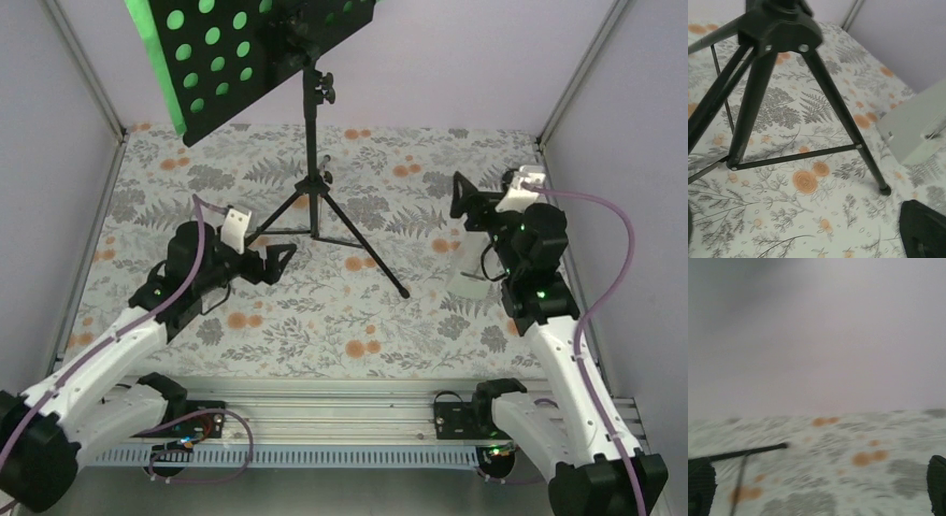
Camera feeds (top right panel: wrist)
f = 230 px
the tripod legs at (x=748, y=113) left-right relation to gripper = left
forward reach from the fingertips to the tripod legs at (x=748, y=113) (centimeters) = 13
